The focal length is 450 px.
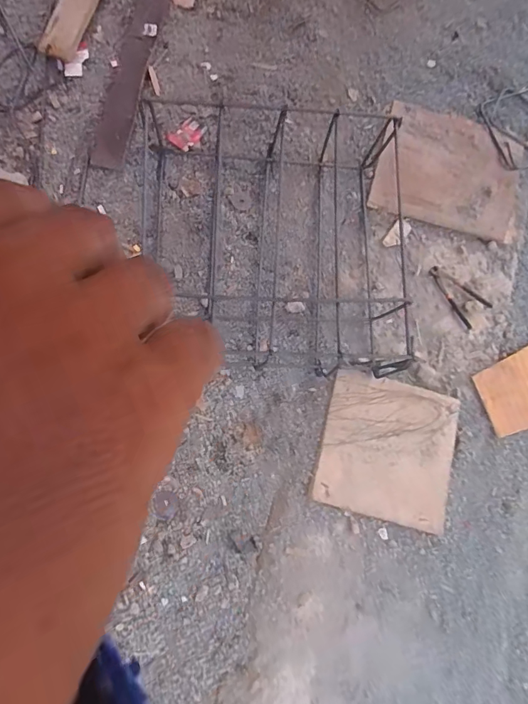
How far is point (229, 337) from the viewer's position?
4.365 ft

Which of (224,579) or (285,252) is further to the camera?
(285,252)

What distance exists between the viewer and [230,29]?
1.533 meters

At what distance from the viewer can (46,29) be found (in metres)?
1.373

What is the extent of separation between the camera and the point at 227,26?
1532mm

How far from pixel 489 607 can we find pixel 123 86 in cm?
193.9

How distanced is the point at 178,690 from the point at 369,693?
0.529 m

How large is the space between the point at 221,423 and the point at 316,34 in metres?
1.400

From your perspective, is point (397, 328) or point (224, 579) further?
point (397, 328)

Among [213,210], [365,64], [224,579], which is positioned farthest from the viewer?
[365,64]

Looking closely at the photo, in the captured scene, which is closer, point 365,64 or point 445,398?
point 445,398

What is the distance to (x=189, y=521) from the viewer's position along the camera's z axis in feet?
4.130

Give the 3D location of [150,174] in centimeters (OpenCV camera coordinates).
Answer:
(-36.4, -56.4, 138.0)

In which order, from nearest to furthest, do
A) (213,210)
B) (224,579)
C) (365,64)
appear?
(224,579)
(213,210)
(365,64)

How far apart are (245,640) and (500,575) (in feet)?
2.453

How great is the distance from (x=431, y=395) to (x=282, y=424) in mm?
461

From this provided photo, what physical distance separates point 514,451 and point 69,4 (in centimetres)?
198.9

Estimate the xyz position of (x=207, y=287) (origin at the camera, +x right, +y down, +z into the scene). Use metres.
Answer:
(-0.175, -0.198, 1.352)

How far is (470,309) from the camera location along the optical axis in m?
1.458

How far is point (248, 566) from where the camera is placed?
4.168 feet

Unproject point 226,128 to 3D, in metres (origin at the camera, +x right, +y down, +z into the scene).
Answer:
(-0.128, -0.735, 1.443)

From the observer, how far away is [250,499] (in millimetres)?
1286

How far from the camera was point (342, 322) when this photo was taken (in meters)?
1.423
